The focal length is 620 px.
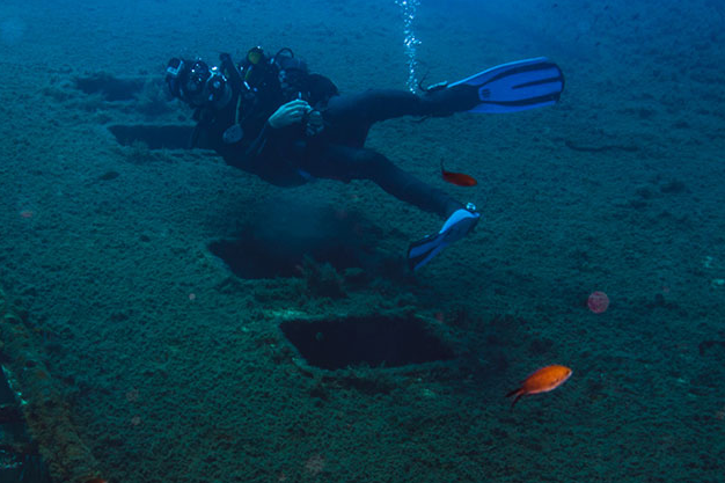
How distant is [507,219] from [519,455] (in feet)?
7.93

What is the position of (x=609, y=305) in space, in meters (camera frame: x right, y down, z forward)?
(1.48, 0.40, 3.98)

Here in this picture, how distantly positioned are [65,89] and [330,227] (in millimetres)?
3023

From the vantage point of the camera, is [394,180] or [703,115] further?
[703,115]

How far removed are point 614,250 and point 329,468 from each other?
117 inches

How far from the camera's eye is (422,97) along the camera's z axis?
5083 millimetres

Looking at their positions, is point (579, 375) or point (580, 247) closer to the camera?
point (579, 375)

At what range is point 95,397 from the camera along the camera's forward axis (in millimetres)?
2599

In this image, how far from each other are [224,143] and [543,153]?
3001 millimetres

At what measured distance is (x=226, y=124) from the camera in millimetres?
4693

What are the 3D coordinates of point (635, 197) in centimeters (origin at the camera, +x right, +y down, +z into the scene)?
(219, -34, 542)

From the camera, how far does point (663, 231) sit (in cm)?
498

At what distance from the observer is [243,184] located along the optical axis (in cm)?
481

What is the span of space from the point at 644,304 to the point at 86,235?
348 cm

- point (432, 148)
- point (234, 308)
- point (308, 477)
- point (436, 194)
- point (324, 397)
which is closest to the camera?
point (308, 477)

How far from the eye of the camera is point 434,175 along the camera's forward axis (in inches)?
210

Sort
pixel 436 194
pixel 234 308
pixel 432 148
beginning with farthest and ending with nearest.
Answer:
pixel 432 148 → pixel 436 194 → pixel 234 308

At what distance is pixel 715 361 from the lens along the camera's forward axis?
142 inches

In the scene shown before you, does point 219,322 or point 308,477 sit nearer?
point 308,477

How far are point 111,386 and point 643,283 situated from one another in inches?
133

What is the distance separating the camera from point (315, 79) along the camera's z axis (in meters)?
4.93

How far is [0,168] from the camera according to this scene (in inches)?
164

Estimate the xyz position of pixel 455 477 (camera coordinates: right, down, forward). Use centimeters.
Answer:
(37, 97, 255)
